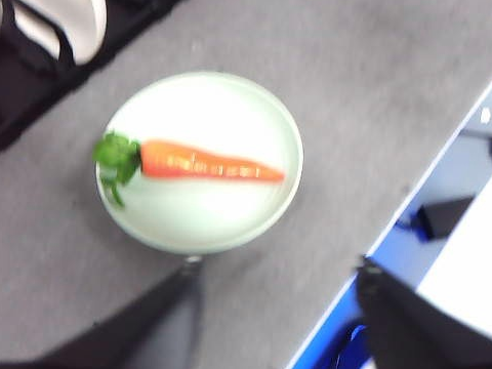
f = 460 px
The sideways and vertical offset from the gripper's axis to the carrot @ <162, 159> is 11.5 cm left and 7.1 cm down.
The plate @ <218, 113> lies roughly 39.0 cm from the fingertips.
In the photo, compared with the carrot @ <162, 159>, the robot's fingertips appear lower.
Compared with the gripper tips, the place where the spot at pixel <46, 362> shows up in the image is lower.
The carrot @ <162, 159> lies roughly 34.7 cm from the fingertips.
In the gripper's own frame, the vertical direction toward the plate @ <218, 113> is down.
